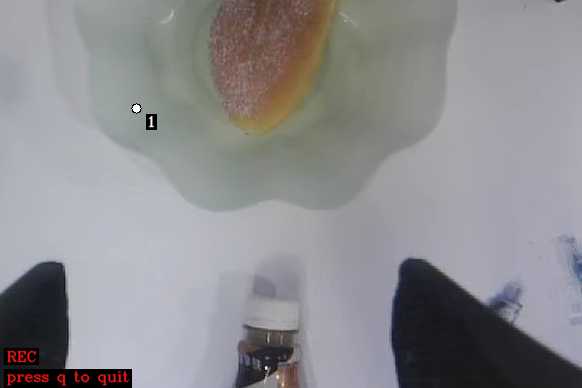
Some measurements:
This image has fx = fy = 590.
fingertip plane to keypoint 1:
24.0cm
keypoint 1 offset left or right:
5.4cm to the left
